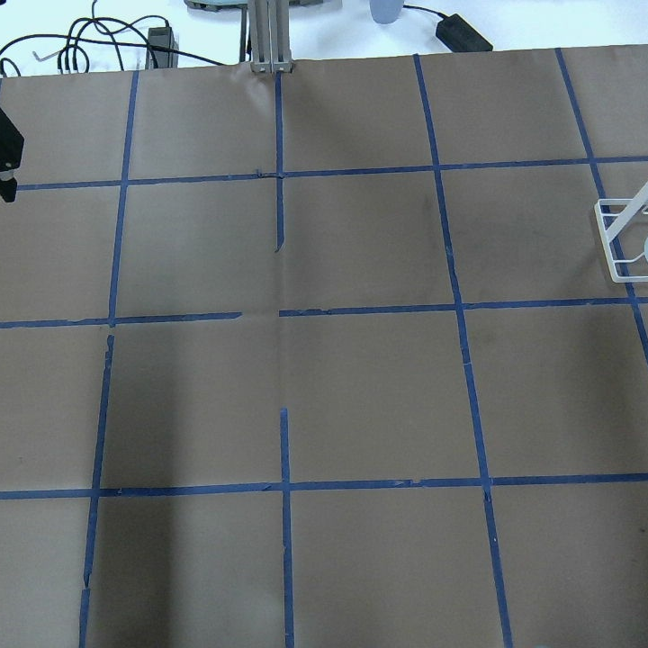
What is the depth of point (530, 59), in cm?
104.8
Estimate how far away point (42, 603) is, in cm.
74.4
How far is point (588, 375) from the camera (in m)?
0.83
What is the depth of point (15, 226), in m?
0.97
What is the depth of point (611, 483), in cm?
76.7
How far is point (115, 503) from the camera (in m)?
0.79
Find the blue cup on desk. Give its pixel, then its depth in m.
(385, 12), 1.188 m
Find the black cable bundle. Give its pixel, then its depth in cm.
(85, 31), 123.1 cm
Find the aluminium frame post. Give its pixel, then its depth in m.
(270, 40), 1.003 m
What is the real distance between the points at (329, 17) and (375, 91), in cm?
28.8
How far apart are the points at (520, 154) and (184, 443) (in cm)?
66.9
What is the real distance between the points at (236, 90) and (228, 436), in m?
0.59
